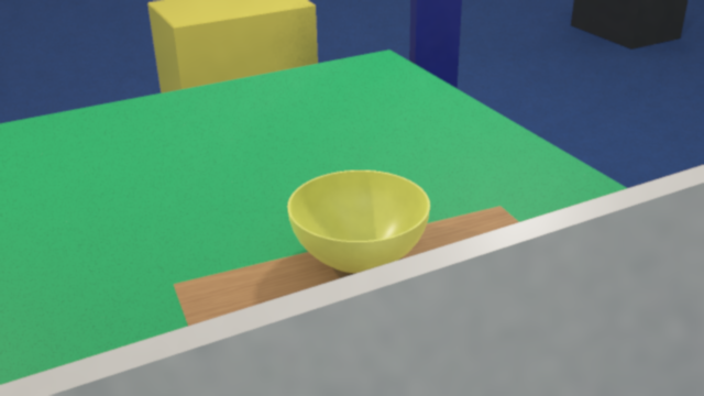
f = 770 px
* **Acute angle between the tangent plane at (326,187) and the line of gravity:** 12 degrees
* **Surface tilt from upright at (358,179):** 8 degrees
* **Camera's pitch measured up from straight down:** 60 degrees
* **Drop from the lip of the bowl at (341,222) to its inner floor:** 9.3 cm
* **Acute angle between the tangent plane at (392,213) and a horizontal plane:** 53 degrees
